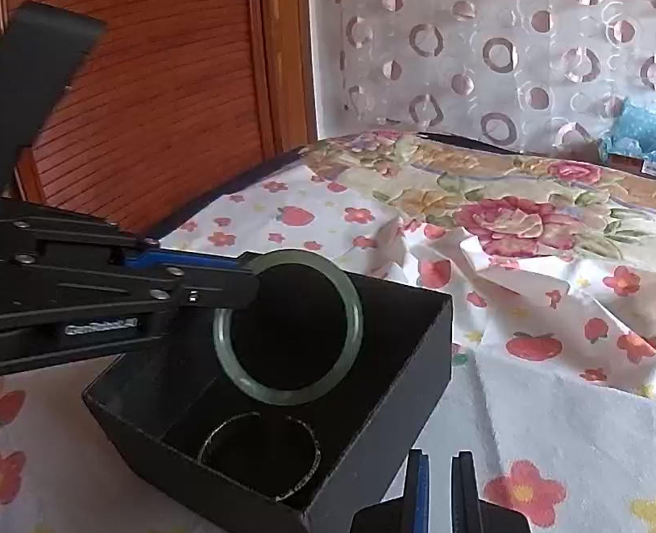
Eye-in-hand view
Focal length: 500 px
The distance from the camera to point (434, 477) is 7.9 in.
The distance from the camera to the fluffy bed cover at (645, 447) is 7.4 in.
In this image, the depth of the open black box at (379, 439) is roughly 6.9 in.
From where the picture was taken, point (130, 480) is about 8.8 in away.
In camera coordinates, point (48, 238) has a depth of 7.2 in.
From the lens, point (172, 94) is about 41.8 in away.
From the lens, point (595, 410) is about 8.4 in away.
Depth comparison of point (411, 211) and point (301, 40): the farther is point (301, 40).
